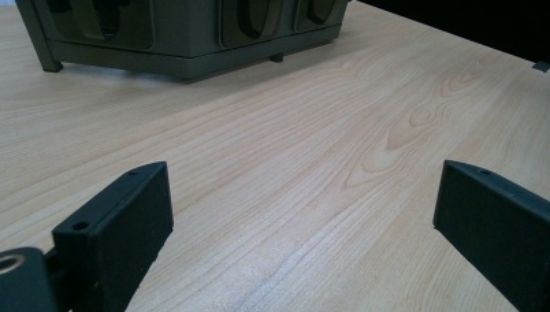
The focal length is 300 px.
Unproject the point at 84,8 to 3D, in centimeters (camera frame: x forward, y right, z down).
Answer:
(19.1, -12.5, -9.6)

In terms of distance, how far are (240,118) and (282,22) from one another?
130 mm

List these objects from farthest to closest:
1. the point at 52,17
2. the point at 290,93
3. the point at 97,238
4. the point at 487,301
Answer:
the point at 290,93, the point at 52,17, the point at 487,301, the point at 97,238

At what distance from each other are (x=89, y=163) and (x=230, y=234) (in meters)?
0.097

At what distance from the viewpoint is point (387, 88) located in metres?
0.316

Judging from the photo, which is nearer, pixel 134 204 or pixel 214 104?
pixel 134 204

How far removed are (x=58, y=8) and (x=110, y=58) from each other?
0.145ft

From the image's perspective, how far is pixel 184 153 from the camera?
0.631 feet

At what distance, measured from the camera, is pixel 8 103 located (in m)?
0.204

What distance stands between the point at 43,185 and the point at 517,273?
201 millimetres

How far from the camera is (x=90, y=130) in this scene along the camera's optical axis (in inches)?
7.73

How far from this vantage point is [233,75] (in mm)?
286

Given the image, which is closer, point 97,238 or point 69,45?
point 97,238

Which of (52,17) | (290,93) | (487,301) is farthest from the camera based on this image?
(290,93)

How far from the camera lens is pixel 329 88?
296 mm

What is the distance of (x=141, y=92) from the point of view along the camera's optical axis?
240mm

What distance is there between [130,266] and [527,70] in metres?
0.564

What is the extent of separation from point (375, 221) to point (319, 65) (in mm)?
218

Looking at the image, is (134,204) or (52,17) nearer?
(134,204)

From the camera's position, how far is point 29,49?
0.266 meters

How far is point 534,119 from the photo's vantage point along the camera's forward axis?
0.311 m

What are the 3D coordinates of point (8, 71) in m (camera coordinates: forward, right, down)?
(0.234, -0.214, -0.068)

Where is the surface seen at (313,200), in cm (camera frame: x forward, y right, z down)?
(17.8, 2.3, 2.7)
